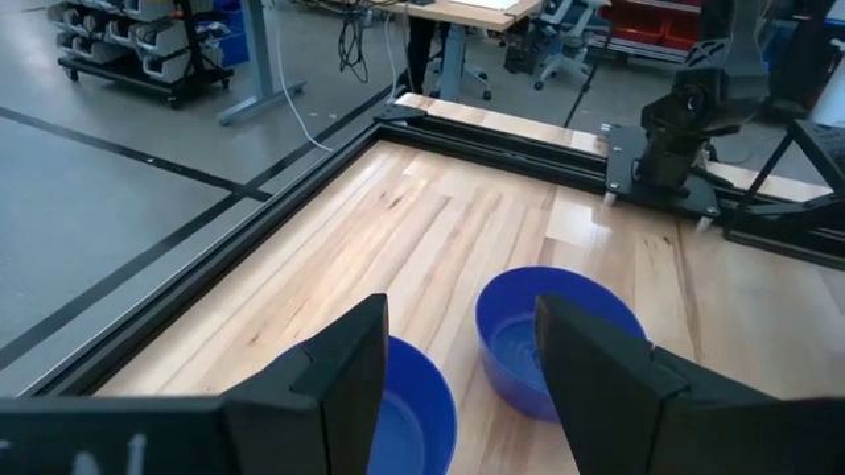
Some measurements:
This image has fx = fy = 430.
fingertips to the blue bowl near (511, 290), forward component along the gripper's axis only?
8.3 in
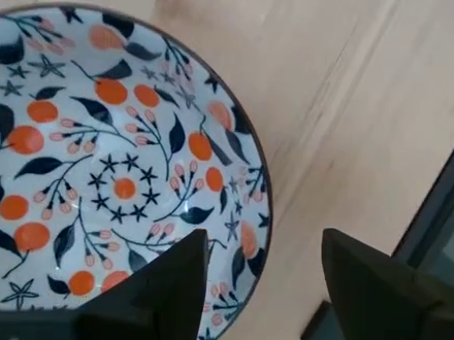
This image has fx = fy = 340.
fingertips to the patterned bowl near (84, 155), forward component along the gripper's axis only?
1.6 in
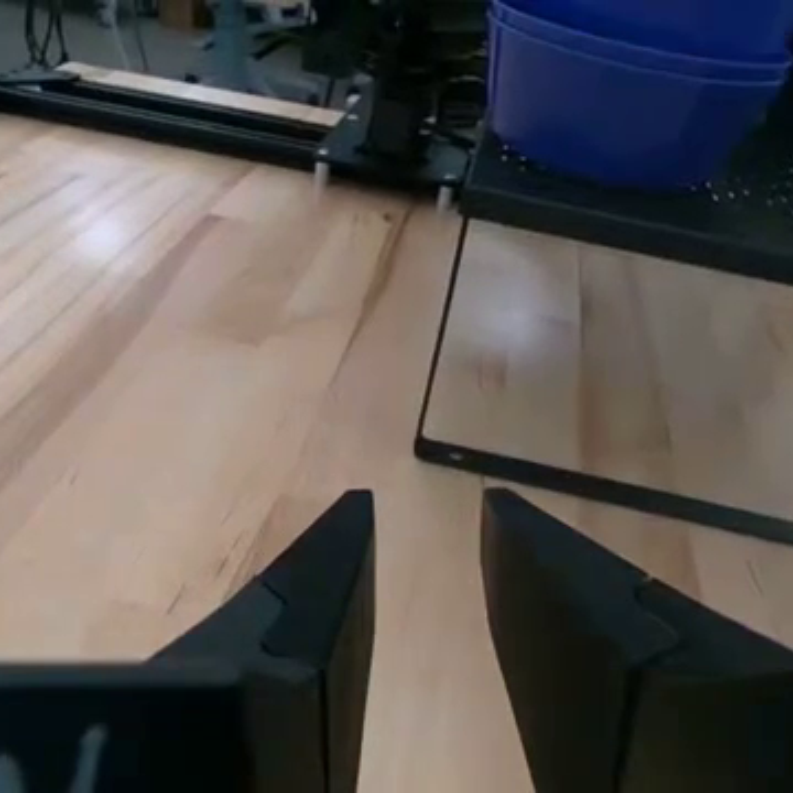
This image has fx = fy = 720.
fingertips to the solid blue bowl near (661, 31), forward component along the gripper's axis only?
7.0 in
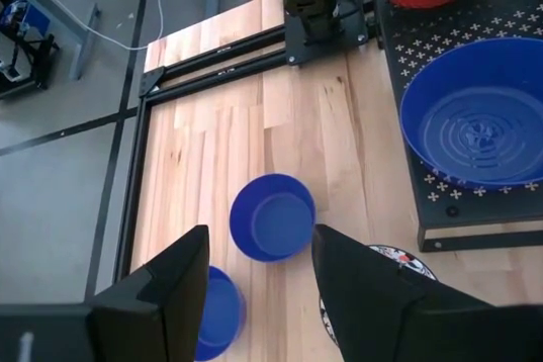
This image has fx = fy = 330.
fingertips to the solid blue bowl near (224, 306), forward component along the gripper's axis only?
10.9 in
